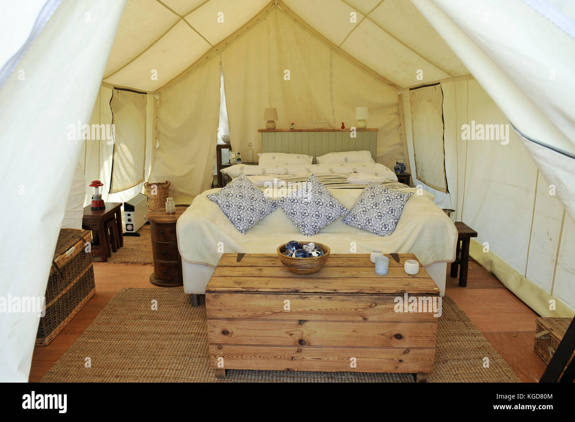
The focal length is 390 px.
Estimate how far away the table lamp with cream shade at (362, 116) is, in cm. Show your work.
Opposite edges: (361, 106), (361, 128)
True size ≈ 27.1 cm
Size in pixels = 128 − 106 = 22 px
Depth = focal length × true size / size in pixels = 390 × 27.1 / 22 = 480.4 cm
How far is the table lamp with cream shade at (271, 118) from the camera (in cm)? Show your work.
Opposite edges: (270, 107), (270, 129)
True size ≈ 27.5 cm
Size in pixels = 129 − 107 = 22 px
Depth = focal length × true size / size in pixels = 390 × 27.5 / 22 = 487.5 cm
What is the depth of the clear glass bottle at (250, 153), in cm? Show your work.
Opposite edges: (250, 142), (250, 162)
True size ≈ 27.8 cm
Size in pixels = 162 − 142 = 20 px
Depth = focal length × true size / size in pixels = 390 × 27.8 / 20 = 542.1 cm
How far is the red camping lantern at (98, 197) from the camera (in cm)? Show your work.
Opposite edges: (96, 180), (98, 210)
True size ≈ 28.0 cm
Size in pixels = √((98 − 96)² + (210 − 180)²) = 30 px
Depth = focal length × true size / size in pixels = 390 × 28.0 / 30 = 364.0 cm
